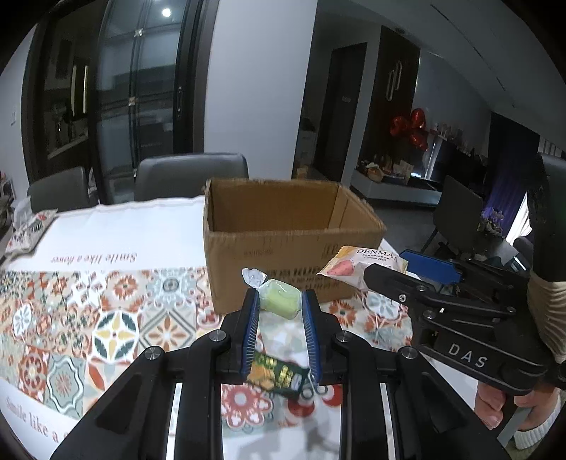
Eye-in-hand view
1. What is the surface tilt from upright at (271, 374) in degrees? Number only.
83
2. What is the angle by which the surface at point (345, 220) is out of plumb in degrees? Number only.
1
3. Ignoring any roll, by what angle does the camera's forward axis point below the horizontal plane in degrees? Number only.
34
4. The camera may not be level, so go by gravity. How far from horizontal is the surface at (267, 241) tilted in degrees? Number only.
89
